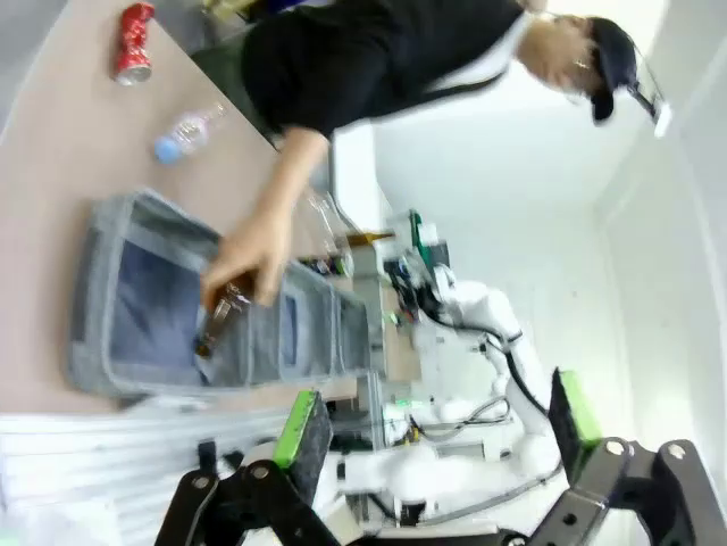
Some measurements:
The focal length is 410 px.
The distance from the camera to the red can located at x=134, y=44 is 44.0 centimeters.
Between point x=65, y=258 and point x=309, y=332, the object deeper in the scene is point x=309, y=332.
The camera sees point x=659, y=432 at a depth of 258.3 centimeters.
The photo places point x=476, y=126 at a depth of 260.0 centimeters.
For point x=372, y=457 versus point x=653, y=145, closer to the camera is point x=372, y=457.
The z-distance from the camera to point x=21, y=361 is 30.5 centimeters.
